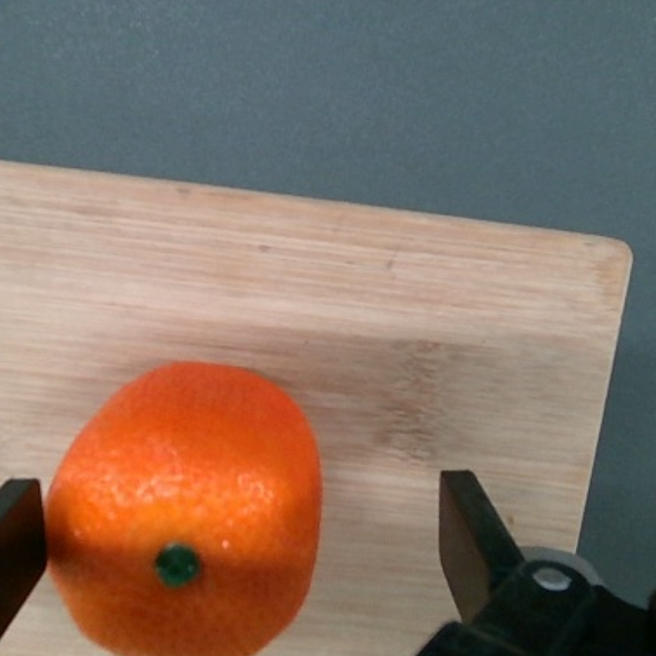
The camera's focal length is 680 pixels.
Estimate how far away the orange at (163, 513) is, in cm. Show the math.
Real size ~ 6.1 cm
Edge pixels: (45, 513), (321, 513)
Apparent size = 321 - 45 = 276 px
Distance from the camera = focal length * real size / apparent size = 680 * 6.1 / 276 = 15.0 cm
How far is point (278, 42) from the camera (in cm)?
19.3
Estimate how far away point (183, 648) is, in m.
0.140
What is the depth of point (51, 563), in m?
0.149
